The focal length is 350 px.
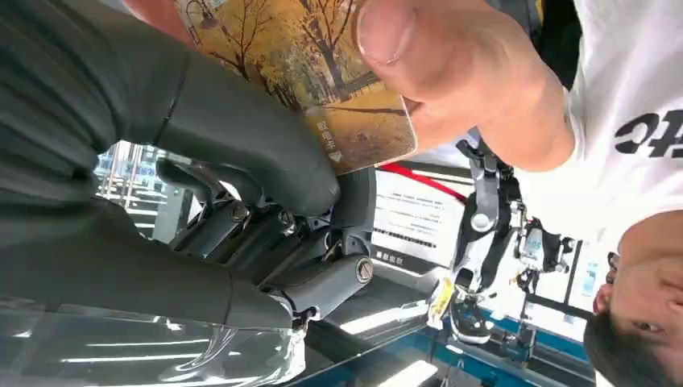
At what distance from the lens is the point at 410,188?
6980mm

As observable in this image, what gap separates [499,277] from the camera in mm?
1748

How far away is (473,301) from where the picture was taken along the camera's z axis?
185.3cm

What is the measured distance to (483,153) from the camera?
1.652 m

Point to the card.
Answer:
[311, 76]

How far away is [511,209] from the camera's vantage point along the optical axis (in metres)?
1.735
